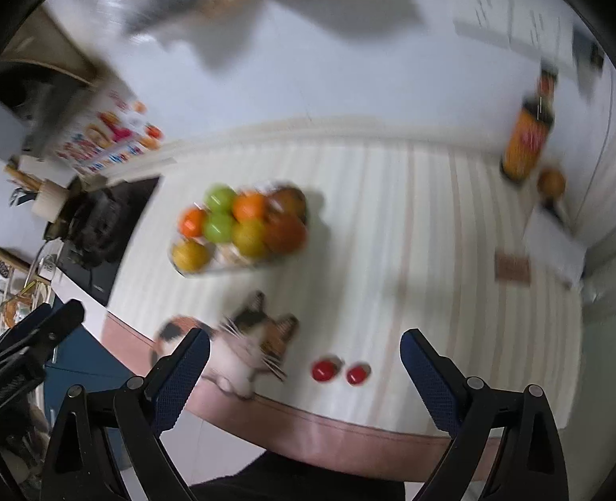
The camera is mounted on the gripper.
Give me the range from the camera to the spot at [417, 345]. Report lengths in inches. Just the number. 3.6
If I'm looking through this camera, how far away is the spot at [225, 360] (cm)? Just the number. 33.1
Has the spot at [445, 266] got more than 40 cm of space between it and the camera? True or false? False
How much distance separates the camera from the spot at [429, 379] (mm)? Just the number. 77
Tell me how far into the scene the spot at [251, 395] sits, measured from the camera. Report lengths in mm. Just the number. 300
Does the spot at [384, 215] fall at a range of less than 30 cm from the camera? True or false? False
